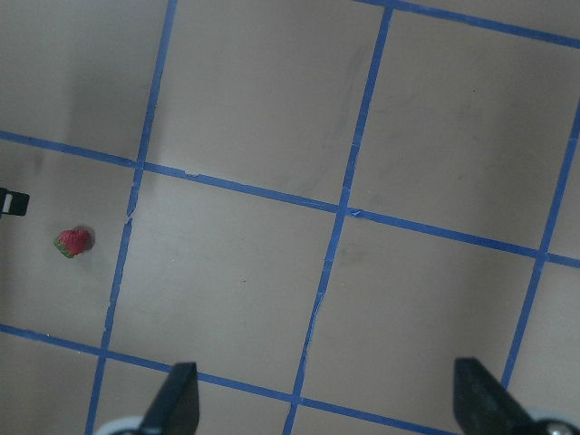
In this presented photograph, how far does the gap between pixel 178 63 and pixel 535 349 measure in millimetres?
537

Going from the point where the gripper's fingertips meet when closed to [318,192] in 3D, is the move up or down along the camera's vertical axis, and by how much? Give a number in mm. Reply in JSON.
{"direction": "up", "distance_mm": 89}

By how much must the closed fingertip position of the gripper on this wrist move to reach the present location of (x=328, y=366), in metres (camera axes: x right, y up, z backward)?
(0.033, -0.120, -0.347)

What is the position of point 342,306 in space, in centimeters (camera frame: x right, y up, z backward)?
(6.1, -10.5, -50.1)

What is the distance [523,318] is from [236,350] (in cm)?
34.2

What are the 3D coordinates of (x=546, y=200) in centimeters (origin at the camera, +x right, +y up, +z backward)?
(29.4, 2.1, -48.3)

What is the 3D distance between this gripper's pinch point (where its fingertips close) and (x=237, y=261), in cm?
35.0

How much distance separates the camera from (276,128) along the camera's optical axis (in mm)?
490

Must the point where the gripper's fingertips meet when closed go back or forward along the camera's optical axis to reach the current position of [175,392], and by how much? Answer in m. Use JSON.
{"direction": "back", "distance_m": 0.037}

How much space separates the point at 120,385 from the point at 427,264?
1.316 feet

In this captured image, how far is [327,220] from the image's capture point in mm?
495

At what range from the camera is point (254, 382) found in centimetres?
51.2

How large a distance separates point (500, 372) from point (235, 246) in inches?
13.76

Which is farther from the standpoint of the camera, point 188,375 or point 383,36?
point 383,36

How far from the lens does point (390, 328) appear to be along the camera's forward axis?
50.1cm

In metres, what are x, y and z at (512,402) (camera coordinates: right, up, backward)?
(0.060, -0.050, -0.114)

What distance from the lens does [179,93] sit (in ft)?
1.612

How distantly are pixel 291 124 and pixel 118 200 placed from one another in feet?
0.739

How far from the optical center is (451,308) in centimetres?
49.6

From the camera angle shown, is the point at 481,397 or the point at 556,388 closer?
the point at 481,397

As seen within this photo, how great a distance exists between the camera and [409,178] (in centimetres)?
48.8

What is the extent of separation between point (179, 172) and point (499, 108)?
0.376 m

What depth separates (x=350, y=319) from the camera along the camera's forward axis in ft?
1.647

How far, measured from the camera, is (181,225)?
502mm
